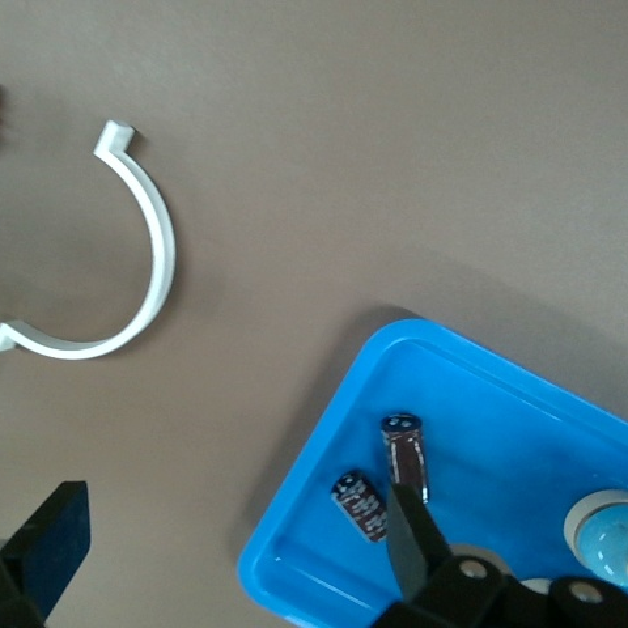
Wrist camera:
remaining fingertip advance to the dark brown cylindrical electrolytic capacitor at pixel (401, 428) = 19 centimetres
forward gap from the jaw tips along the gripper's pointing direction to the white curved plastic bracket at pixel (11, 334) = 22 centimetres
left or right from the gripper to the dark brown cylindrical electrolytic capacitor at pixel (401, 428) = right
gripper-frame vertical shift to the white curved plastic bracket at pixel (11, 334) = up 3 centimetres
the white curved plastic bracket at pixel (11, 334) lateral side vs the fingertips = left
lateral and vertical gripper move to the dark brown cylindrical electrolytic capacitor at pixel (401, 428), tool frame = right 10 centimetres; down 3 centimetres
